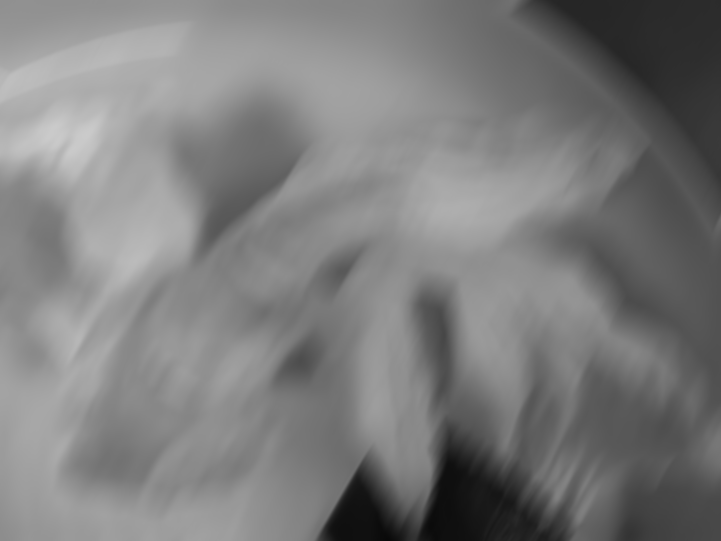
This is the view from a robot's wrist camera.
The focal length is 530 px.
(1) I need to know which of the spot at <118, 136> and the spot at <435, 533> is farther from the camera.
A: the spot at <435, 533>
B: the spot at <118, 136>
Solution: B
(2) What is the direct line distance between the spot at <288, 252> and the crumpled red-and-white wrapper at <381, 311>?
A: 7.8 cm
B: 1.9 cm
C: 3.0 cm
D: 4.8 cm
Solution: B
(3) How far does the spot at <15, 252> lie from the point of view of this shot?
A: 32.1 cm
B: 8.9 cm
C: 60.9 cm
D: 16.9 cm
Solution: B
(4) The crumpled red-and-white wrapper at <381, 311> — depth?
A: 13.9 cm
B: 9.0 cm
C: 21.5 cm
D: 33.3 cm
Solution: B
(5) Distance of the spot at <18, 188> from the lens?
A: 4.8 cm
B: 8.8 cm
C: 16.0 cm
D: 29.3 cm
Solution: B
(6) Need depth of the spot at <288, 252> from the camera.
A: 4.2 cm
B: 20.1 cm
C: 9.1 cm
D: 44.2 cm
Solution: C
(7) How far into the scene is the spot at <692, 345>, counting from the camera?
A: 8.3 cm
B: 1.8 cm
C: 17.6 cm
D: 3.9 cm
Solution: A
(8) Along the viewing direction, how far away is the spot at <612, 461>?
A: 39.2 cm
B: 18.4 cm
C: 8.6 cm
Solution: C
